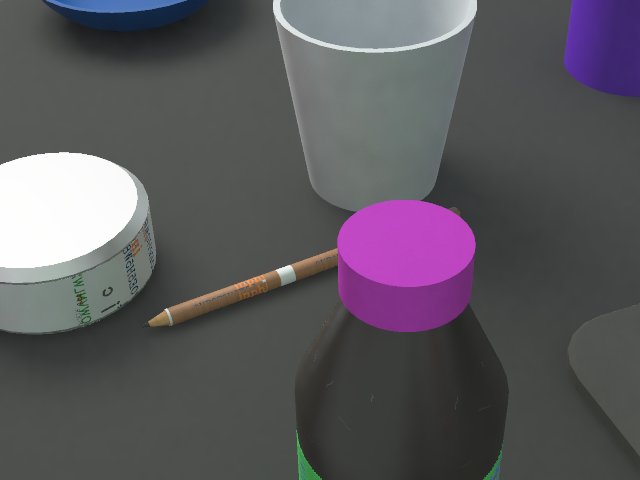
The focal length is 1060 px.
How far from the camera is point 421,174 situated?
474 mm

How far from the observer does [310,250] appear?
46.2cm

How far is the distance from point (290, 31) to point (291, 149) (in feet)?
0.330

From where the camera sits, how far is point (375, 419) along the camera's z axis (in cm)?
23.9

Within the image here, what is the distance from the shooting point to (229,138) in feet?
1.743

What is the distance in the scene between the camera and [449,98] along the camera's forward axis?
0.454 metres

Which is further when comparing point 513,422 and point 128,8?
point 128,8

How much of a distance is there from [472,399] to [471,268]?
33 mm

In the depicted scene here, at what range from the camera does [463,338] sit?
0.239 m

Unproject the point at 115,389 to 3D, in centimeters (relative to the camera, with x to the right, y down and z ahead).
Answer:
(-7.7, 5.6, 40.1)

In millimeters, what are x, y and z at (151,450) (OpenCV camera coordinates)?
(-60, 75, 378)

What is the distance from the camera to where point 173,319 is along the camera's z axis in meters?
0.423

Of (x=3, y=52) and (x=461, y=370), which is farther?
(x=3, y=52)

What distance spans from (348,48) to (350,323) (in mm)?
203

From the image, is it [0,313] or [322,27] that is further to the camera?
[322,27]

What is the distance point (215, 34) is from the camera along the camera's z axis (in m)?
0.615

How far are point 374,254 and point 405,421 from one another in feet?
0.128
